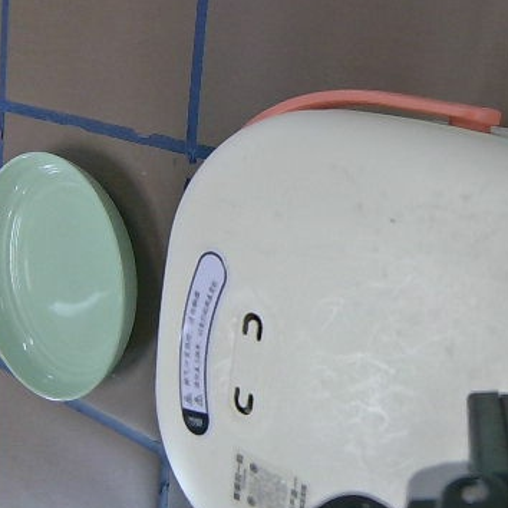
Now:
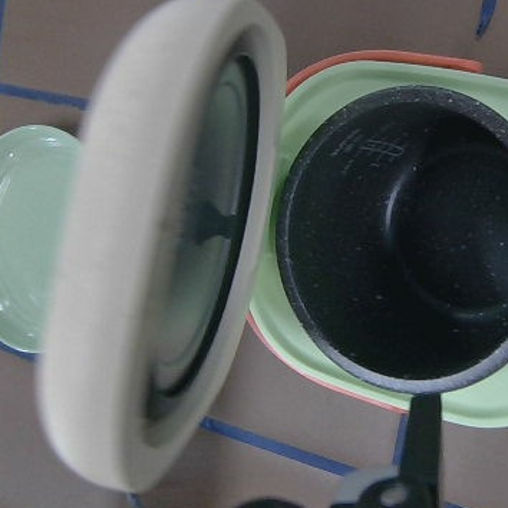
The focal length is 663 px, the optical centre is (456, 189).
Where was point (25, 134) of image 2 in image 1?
[30, 161]
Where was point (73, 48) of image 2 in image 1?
[75, 62]
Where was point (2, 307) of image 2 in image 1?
[26, 346]
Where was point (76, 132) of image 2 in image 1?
[84, 157]
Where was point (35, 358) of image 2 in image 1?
[62, 399]
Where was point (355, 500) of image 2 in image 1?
on the gripper
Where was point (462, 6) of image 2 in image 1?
out of view
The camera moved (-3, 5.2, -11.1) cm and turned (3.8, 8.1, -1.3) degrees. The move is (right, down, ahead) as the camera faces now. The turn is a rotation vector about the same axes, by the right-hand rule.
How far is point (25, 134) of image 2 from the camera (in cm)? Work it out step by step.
In image 1: (30, 161)
Lens distortion: small
Without the rotation = (30, 161) rotated by (-3.8, -8.1, 1.3) degrees = (-116, 193)
Disparity in x = -116 − 25 = -141 px
Pixels from centre = -116 − 456 = -572 px
Depth = (focal length × move right − pixels from centre × move ahead) / disparity = (663 × (-3) − (-572) × (-11.1)) / (-141) = (-1989 − 6349.2) / (-141) = -8338.2 / (-141) = 59.1 cm
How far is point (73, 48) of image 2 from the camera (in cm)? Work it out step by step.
In image 1: (75, 62)
Lens distortion: small
Without the rotation = (75, 62) rotated by (-3.8, -8.1, 1.3) degrees = (-53, 86)
Disparity in x = -53 − 73 = -126 px
Pixels from centre = -53 − 456 = -509 px
Depth = (focal length × move right − pixels from centre × move ahead) / disparity = (663 × (-3) − (-509) × (-11.1)) / (-126) = (-1989 − 5649.9) / (-126) = -7638.9 / (-126) = 60.6 cm
